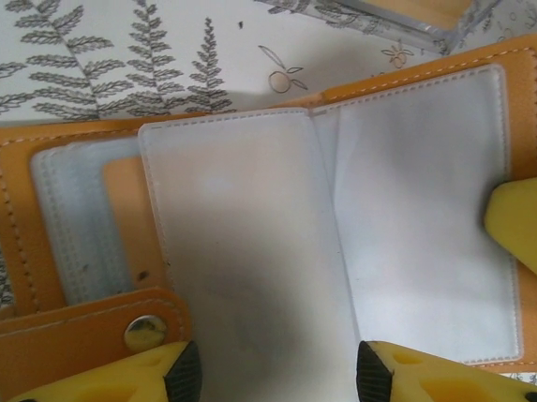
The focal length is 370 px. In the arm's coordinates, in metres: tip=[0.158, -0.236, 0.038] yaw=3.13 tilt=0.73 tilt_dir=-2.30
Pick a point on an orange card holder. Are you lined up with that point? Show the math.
Orange card holder: at (63, 150)
Where the gripper would land if it went straight down: (263, 351)
Offset right in the picture ≈ -0.050 m
Offset up in the picture ≈ 0.053 m
Picture right, in the arm's axes = (cos(yaw), sin(yaw)) = (cos(3.13), sin(3.13)) = (-1.000, 0.012)
Picture up, in the arm's axes = (-sin(yaw), cos(yaw)) = (-0.012, -1.000)
Move = offset right × picture right + offset up × picture up = -0.050 × (-1.000, 0.012) + 0.053 × (-0.012, -1.000) = (0.049, -0.054) m
Target = tip + move = (0.158, -0.236) + (0.049, -0.054) = (0.207, -0.290) m
Distance to move = √(0.049² + (-0.054)²) = 0.073 m
Lined up (within 0.02 m)? 0.073 ≥ 0.02, so no
